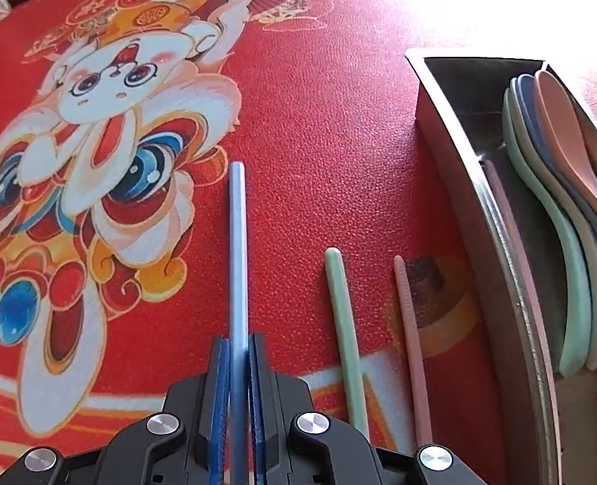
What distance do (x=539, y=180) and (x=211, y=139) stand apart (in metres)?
0.176

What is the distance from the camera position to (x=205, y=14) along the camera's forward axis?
294 millimetres

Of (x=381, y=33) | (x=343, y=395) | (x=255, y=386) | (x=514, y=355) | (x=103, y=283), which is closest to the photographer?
(x=255, y=386)

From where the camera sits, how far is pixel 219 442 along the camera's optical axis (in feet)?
0.249

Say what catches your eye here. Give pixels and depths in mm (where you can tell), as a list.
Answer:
- light blue chopstick (237, 247): 164 mm
- green chopstick (343, 329): 148 mm
- pink chopstick (521, 266)
- steel tray (451, 139): 148 mm

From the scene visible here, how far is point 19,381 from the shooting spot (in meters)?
0.148

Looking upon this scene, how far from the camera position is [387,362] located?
0.146 m

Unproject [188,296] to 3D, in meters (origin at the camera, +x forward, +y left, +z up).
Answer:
(0.166, 0.048, -0.024)

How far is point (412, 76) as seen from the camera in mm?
227

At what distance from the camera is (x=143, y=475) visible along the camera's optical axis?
58 millimetres

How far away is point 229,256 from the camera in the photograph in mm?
163

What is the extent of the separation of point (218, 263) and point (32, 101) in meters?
0.252

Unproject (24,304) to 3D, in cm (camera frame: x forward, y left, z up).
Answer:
(17.0, 14.5, -3.3)

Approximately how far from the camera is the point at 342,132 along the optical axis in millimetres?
206

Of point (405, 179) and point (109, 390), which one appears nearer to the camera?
point (109, 390)

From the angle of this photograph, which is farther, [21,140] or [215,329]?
[21,140]

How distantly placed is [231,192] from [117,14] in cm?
29.8

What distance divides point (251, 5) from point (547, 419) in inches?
13.55
